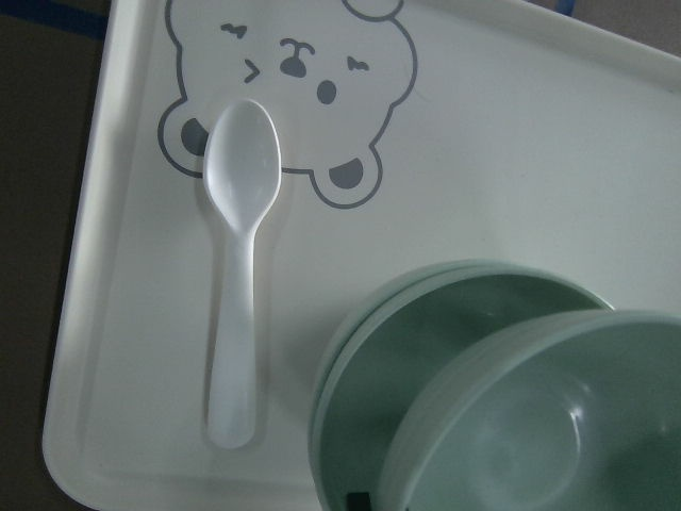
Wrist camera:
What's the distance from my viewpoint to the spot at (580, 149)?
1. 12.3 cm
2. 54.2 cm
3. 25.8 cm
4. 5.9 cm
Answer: 3. 25.8 cm
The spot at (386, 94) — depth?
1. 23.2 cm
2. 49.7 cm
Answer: 1. 23.2 cm
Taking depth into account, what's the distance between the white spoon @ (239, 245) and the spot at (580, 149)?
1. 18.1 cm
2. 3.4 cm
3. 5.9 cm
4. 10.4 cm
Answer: 1. 18.1 cm
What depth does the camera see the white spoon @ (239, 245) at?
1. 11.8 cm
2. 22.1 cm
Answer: 2. 22.1 cm
